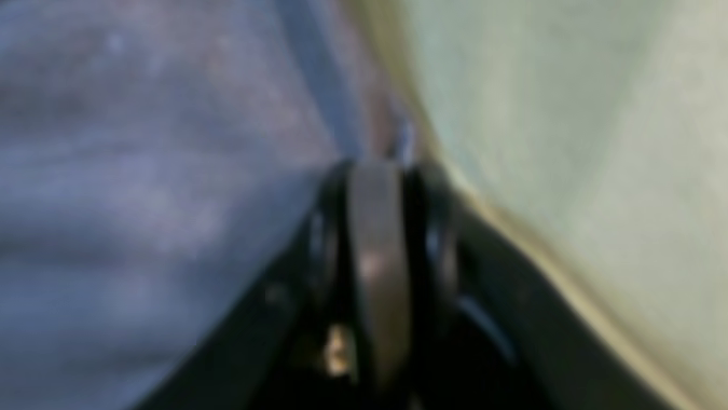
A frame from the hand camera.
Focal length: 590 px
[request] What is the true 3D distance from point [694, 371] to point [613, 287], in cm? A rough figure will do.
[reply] 2 centimetres
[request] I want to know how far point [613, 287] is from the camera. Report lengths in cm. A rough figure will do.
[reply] 11 centimetres
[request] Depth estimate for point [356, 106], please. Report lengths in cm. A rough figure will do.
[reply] 12 centimetres
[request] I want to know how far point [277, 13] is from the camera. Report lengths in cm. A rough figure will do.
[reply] 13 centimetres
